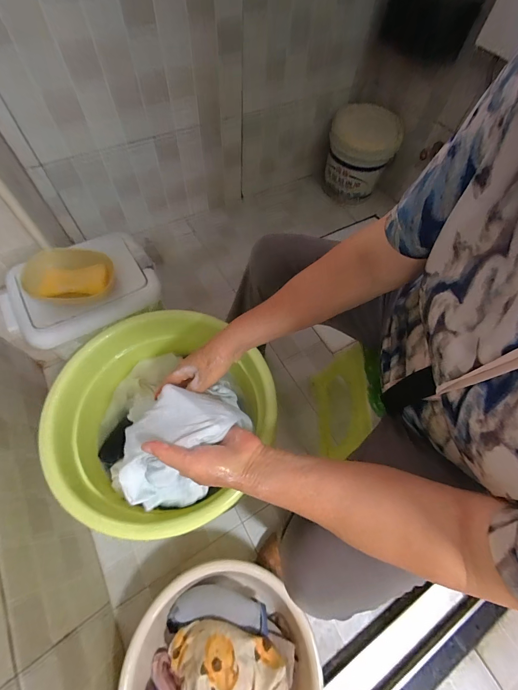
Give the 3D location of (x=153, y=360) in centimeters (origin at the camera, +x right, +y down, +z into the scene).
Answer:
(-21.5, 3.2, 61.3)

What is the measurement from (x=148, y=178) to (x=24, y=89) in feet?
1.09

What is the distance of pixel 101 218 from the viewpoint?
0.98 metres

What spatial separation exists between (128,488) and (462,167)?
470mm

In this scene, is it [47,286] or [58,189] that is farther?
[58,189]

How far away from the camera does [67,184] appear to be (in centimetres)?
86.4

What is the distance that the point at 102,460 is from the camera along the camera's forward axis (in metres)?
0.55

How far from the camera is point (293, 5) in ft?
2.46

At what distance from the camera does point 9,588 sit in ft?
1.30

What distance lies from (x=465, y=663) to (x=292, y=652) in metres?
0.34

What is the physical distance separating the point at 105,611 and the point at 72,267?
0.64m

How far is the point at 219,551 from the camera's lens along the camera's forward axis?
663 mm

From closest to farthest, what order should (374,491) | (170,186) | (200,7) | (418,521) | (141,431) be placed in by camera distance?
(418,521)
(374,491)
(141,431)
(200,7)
(170,186)

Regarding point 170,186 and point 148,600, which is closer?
point 148,600

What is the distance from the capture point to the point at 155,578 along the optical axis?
617mm

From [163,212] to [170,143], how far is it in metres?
0.23

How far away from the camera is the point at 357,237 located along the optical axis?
36.2cm

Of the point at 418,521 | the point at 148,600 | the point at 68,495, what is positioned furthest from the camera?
the point at 148,600

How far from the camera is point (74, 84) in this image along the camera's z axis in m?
0.74

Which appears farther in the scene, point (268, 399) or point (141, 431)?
point (268, 399)

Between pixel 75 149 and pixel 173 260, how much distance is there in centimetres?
39.8

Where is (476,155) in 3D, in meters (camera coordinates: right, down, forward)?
(0.166, -0.144, 0.229)

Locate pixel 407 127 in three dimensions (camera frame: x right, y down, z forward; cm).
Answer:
(51.0, -74.6, 102.7)
